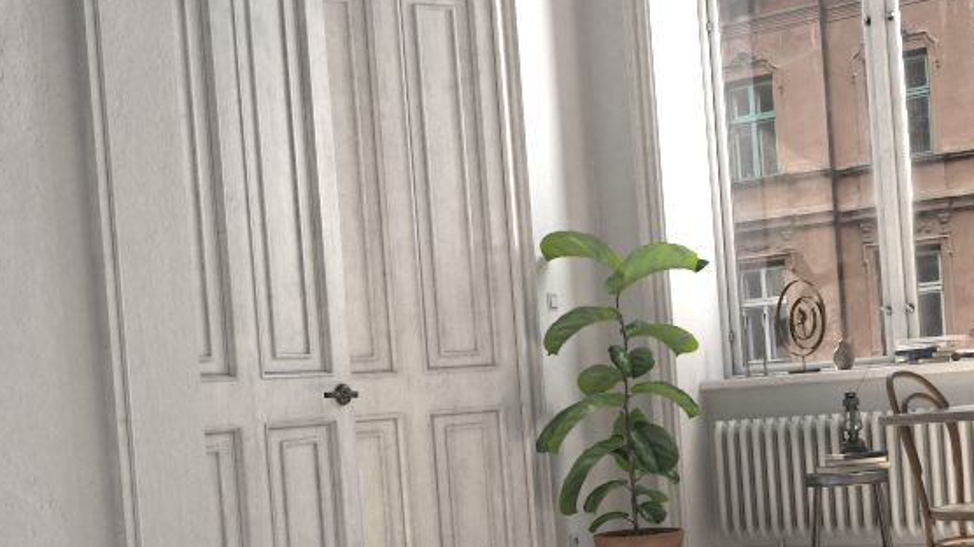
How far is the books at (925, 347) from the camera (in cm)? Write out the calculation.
Edges: (895, 347), (954, 346)
Actual size ≈ 25.7 cm
Apparent size = sqrt((954 - 895)^2 + (347 - 346)^2) = 59 px
Focal length ≈ 1550 px
Depth = focal length * actual size / apparent size = 1550 * 25.7 / 59 = 675.2 cm
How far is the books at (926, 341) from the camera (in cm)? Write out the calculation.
Edges: (894, 344), (965, 339)
Actual size ≈ 31.1 cm
Apparent size = sqrt((965 - 894)^2 + (344 - 339)^2) = 71 px
Depth = focal length * actual size / apparent size = 1550 * 31.1 / 71 = 678.9 cm
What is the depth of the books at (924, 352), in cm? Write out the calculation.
Edges: (894, 354), (954, 350)
Actual size ≈ 26.1 cm
Apparent size = sqrt((954 - 894)^2 + (354 - 350)^2) = 60 px
Depth = focal length * actual size / apparent size = 1550 * 26.1 / 60 = 674.2 cm
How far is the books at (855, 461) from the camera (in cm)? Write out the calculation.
Edges: (822, 461), (889, 462)
Actual size ≈ 27.5 cm
Apparent size = sqrt((889 - 822)^2 + (462 - 461)^2) = 67 px
Depth = focal length * actual size / apparent size = 1550 * 27.5 / 67 = 636.2 cm
